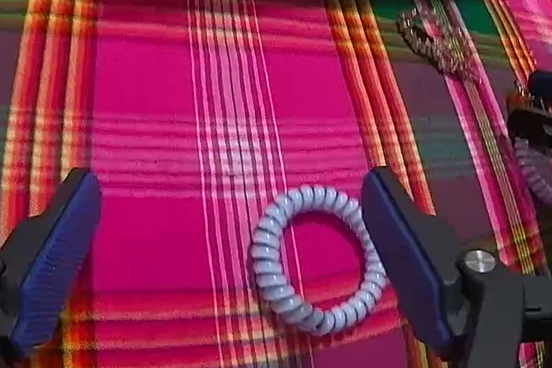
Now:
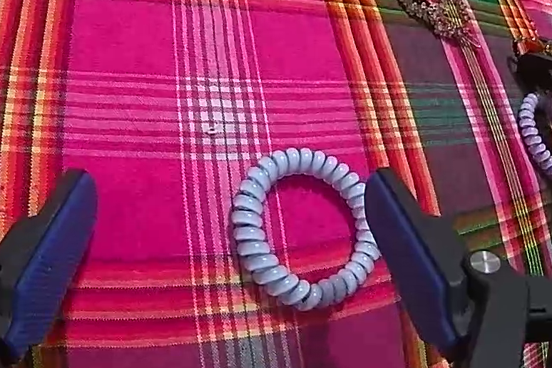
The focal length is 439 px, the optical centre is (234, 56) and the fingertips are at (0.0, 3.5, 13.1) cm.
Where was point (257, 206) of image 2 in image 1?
[274, 241]
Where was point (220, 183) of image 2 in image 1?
[239, 220]
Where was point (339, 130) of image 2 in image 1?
[348, 166]
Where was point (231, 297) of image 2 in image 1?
[250, 324]
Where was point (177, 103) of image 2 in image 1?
[198, 144]
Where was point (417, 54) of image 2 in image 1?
[422, 90]
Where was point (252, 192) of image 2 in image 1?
[269, 229]
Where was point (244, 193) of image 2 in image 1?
[261, 229]
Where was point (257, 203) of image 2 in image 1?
[274, 238]
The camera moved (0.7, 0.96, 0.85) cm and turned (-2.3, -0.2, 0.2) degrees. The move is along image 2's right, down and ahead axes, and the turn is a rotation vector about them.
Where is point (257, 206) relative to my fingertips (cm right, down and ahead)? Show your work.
In image 1: (274, 241)
Lens distortion: too large to triangulate
Depth ≈ 13.2 cm
Right of the camera ≈ 0.7 cm
Down from the camera ≈ 4.7 cm
Offset = (right, down, depth) - fingertips = (0.7, 4.7, 13.2) - (0.0, 3.5, 13.1) = (0.7, 1.2, 0.1) cm
If I closed now, would that point be between the fingertips? maybe
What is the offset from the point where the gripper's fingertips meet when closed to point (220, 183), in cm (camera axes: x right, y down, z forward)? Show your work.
In image 1: (239, 220)
Lens distortion: small
Corrected for the turn = (239, 220) rotated by (2.3, 0.2, -0.2) degrees = (241, 200)
Shift in x = 241 - 220 = 21 px
Pixels from centre = 241 - 234 = 7 px
Depth = (focal length × move right - pixels from centre × move ahead) / shift = (439 × 0.7 - 7 × 0.85) / 21 = (307.3 - 5.95) / 21 = 301.35 / 21 = 14.4 cm
Right of the camera ≈ -0.5 cm
Down from the camera ≈ 4.3 cm
Offset = (right, down, depth) - fingertips = (-0.5, 4.3, 14.4) - (0.0, 3.5, 13.1) = (-0.5, 0.8, 1.3) cm
If I closed now, would that point be between the fingertips? maybe
